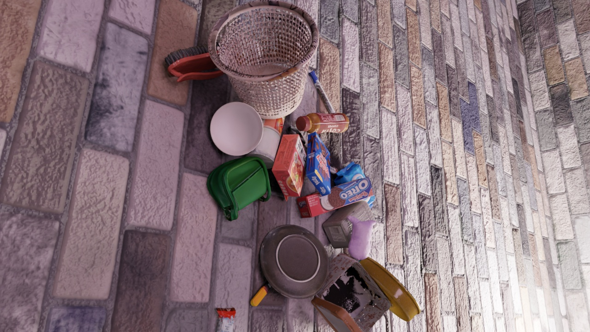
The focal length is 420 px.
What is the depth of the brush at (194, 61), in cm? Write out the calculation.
Opposite edges: (165, 58), (223, 73)
True size parallel to the image plane ~ 13.2 cm
Apparent size = sqrt((223 - 165)**2 + (73 - 58)**2) = 60 px
Distance from the camera = focal length * true size / apparent size = 420 * 13.2 / 60 = 92.4 cm
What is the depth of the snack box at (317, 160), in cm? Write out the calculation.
Opposite edges: (316, 132), (319, 192)
True size parallel to the image plane ~ 15.2 cm
Apparent size = sqrt((319 - 316)**2 + (192 - 132)**2) = 60 px
Distance from the camera = focal length * true size / apparent size = 420 * 15.2 / 60 = 106.4 cm
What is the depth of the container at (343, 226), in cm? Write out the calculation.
Opposite edges: (329, 241), (367, 203)
True size parallel to the image plane ~ 14.4 cm
Apparent size = sqrt((367 - 329)**2 + (241 - 203)**2) = 54 px
Distance from the camera = focal length * true size / apparent size = 420 * 14.4 / 54 = 112.0 cm
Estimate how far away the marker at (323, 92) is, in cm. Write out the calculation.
Opposite edges: (311, 71), (332, 113)
True size parallel to the image plane ~ 13.7 cm
Apparent size = sqrt((332 - 311)**2 + (113 - 71)**2) = 47 px
Distance from the camera = focal length * true size / apparent size = 420 * 13.7 / 47 = 122.4 cm
